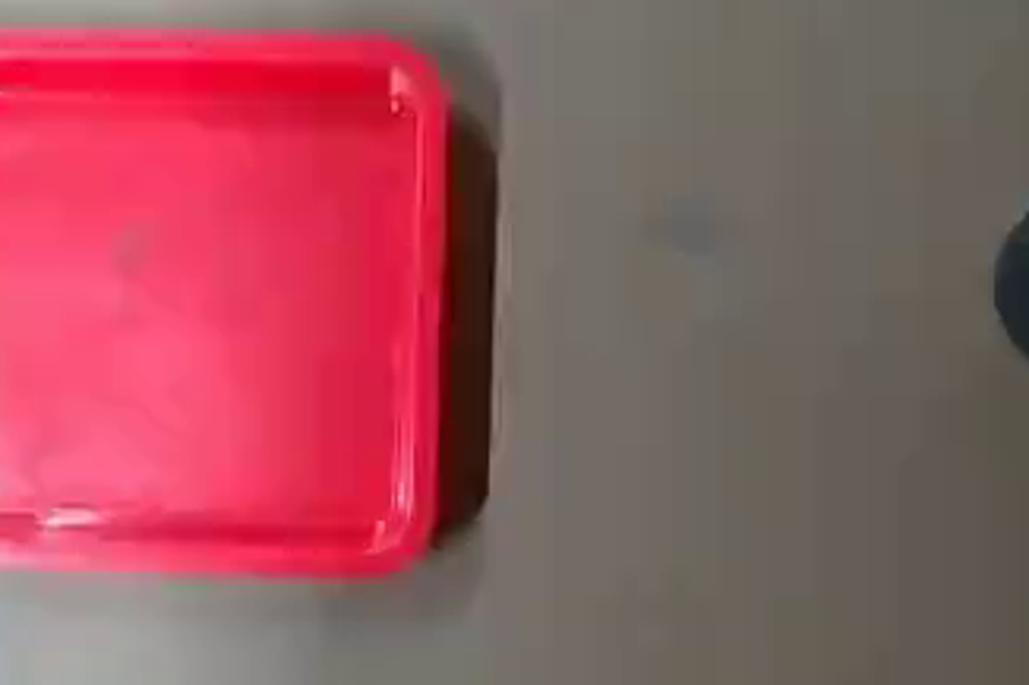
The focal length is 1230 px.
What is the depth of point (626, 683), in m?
0.625
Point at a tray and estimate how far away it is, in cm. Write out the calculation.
Location: (112, 285)
Edge pixels: (101, 567), (115, 34)
Span in pixels = sqrt((115 - 101)^2 + (567 - 34)^2) = 533 px
True span: about 26.1 cm
Depth = focal length * true span / span in pixels = 1230 * 26.1 / 533 = 60.2 cm
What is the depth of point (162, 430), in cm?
62.5
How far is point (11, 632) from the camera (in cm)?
63.1
